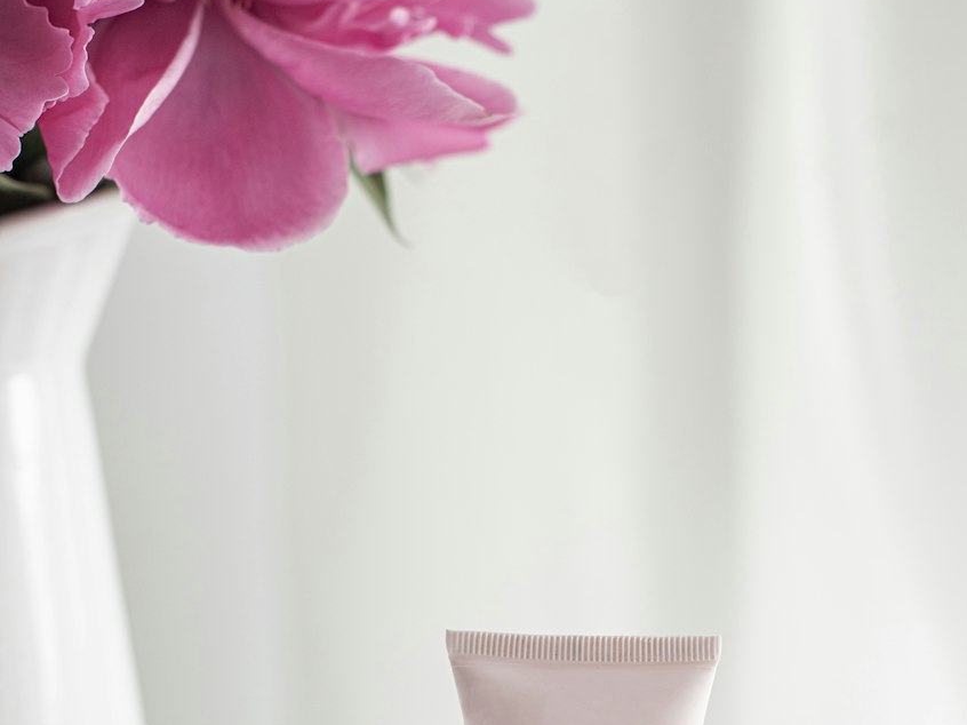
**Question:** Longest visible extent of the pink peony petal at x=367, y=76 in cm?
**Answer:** 5.8 centimetres

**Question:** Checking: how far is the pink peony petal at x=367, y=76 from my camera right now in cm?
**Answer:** 51.4 centimetres

